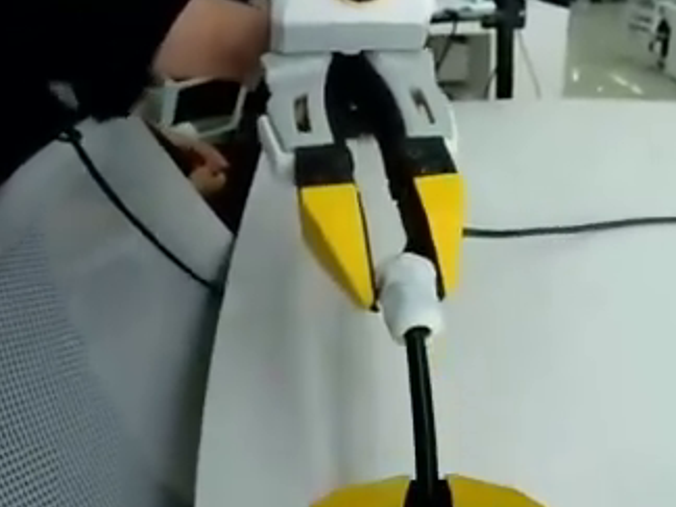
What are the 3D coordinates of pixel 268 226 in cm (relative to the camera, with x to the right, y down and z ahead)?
(-6.6, -2.5, 41.3)

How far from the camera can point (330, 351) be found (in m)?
0.281

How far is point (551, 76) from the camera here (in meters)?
1.890

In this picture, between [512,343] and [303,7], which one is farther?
[512,343]

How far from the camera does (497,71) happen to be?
73.1 centimetres

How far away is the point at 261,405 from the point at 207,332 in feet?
0.309

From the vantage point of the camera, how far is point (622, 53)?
142.71 inches

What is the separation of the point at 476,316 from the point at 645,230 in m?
0.198

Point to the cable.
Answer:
(424,412)

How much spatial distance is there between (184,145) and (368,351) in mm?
886

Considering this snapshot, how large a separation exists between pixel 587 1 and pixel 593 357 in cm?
595.6

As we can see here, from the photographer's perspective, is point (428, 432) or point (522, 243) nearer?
point (428, 432)

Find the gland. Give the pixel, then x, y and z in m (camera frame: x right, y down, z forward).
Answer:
(407, 297), at (0.023, 0.014, 0.143)

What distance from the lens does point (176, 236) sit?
1.103 ft

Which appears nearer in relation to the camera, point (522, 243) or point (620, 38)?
point (522, 243)

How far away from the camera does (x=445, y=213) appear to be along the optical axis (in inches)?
6.75

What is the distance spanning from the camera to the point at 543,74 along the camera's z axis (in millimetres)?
1876

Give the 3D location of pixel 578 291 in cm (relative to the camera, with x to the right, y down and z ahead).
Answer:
(17.4, 2.7, 28.6)

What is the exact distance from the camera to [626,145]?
464mm
